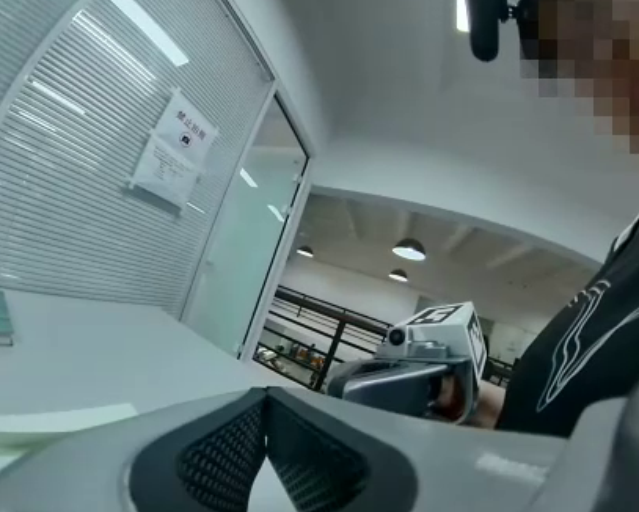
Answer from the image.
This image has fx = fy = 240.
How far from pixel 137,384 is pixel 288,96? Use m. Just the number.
2.016
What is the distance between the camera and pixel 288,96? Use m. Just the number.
1.673
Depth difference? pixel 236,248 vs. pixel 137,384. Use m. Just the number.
1.234
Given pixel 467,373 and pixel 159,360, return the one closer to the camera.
pixel 467,373
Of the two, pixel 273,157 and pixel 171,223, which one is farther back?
pixel 273,157
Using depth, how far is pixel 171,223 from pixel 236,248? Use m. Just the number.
0.621
